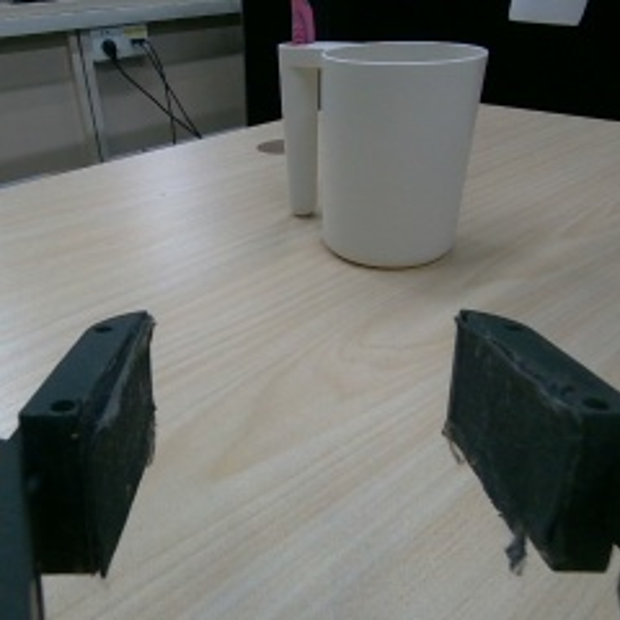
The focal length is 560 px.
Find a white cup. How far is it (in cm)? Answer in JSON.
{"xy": [378, 161], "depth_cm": 25.4}
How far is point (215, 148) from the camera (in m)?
0.506
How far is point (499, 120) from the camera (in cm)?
52.7
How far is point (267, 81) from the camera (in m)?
1.389
